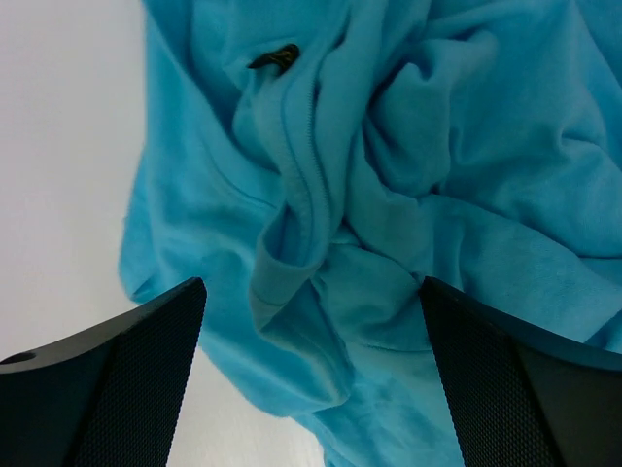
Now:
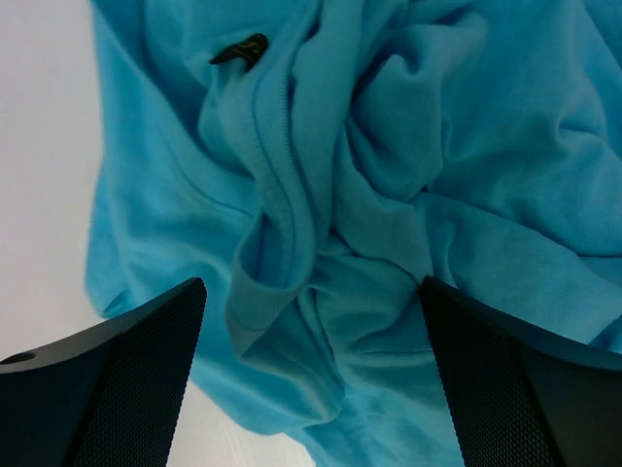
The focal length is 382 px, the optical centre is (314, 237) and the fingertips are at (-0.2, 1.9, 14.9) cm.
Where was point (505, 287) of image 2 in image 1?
[510, 282]
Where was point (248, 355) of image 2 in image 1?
[268, 330]
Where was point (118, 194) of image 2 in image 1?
[157, 184]
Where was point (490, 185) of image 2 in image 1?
[496, 187]
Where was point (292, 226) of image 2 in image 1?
[311, 214]
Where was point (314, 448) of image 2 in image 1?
[324, 432]
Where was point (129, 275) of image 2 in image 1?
[161, 260]
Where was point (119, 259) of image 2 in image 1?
[152, 245]
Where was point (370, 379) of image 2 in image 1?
[378, 369]
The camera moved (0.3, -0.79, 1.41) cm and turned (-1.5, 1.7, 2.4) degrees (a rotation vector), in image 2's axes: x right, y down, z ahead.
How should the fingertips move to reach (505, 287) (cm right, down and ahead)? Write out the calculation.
Match in image 1: (510, 282)
Lens distortion: small
With the camera's turn undone = (510, 282) rotated by (1.5, -1.7, -2.4) degrees = (497, 263)
Parallax in y = 263 - 287 = -24 px
Pixels from centre = 263 - 237 = 26 px
Depth = (focal length · move down - pixels from centre · move ahead) / parallax = (382 · (-0.79) - 26 · 1.41) / (-24) = (-301.78 - 36.66) / (-24) = -338.44 / (-24) = 14.1 cm
Right of the camera = (x - centre x) · depth / focal length = (505 - 314) · 14.1 / 382 = 7.0 cm
Down from the camera = (y - centre y) · depth / focal length = (287 - 237) · 14.1 / 382 = 1.8 cm
From the fingertips = (right, down, depth) - fingertips = (7.0, 1.8, 14.1) - (-0.2, 1.9, 14.9) = (7.2, -0.1, -0.8) cm
Between the fingers? no
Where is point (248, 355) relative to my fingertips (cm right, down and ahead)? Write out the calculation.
Match in image 1: (268, 330)
Lens distortion: small
With the camera's turn undone = (268, 330) rotated by (1.5, -1.7, -2.4) degrees = (261, 322)
Parallax in y = 322 - 355 = -33 px
Pixels from centre = 322 - 237 = 85 px
Depth = (focal length · move down - pixels from centre · move ahead) / parallax = (382 · (-0.79) - 85 · 1.41) / (-33) = (-301.78 - 119.85) / (-33) = -421.63 / (-33) = 12.8 cm
Right of the camera = (x - centre x) · depth / focal length = (248 - 314) · 12.8 / 382 = -2.2 cm
Down from the camera = (y - centre y) · depth / focal length = (355 - 237) · 12.8 / 382 = 4.0 cm
From the fingertips = (right, down, depth) - fingertips = (-2.2, 4.0, 12.8) - (-0.2, 1.9, 14.9) = (-2.0, 2.1, -2.1) cm
Between the fingers? maybe
